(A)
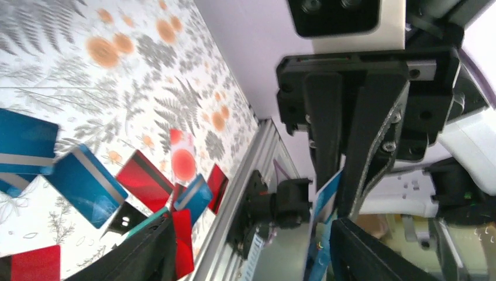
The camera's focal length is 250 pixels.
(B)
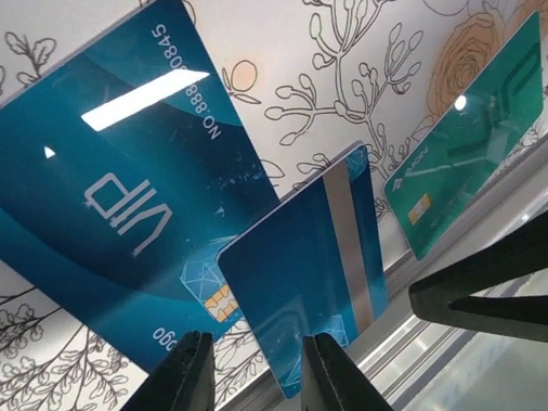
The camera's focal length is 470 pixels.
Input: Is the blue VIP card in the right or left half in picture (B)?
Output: left
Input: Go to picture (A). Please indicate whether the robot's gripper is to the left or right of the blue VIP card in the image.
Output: right
